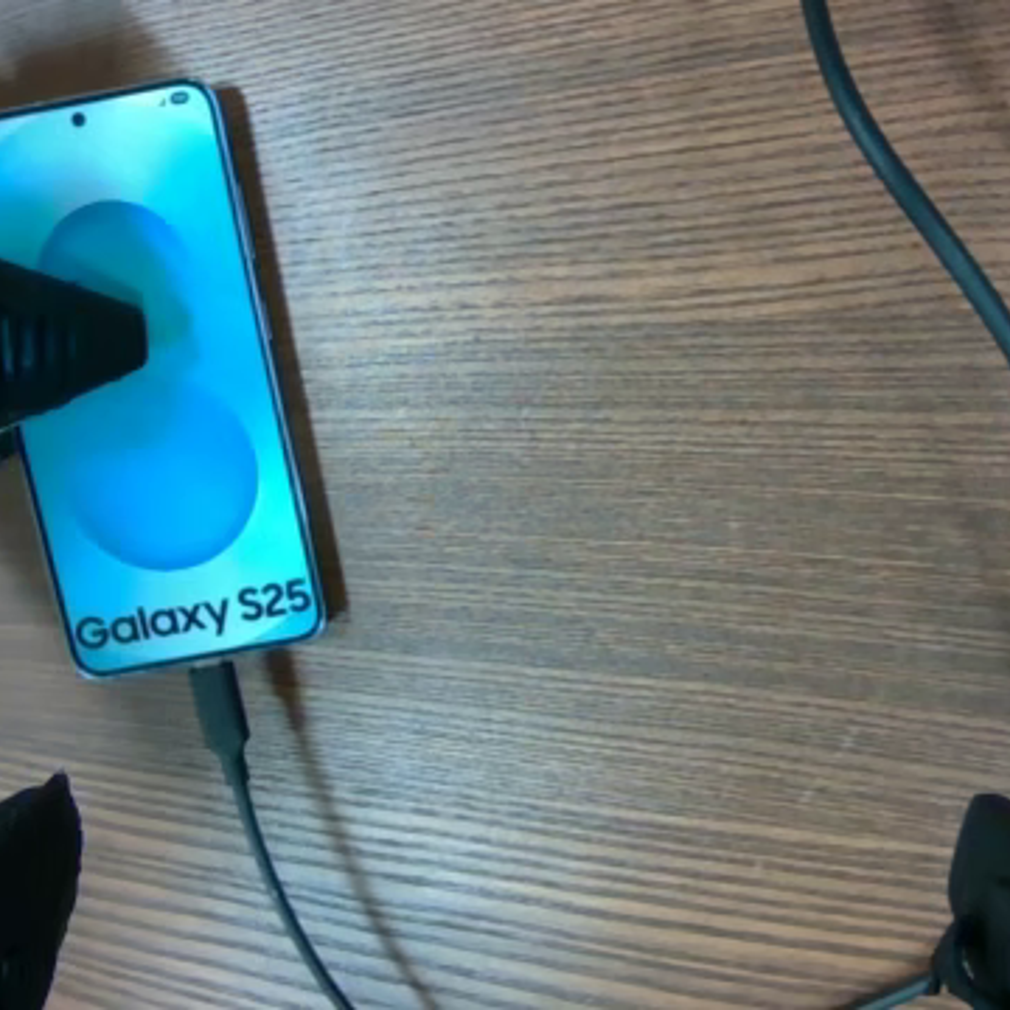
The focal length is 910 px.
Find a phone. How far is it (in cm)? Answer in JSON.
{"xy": [96, 186], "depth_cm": 22.9}
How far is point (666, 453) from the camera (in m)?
0.206
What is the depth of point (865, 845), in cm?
20.6
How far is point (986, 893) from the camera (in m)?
0.088
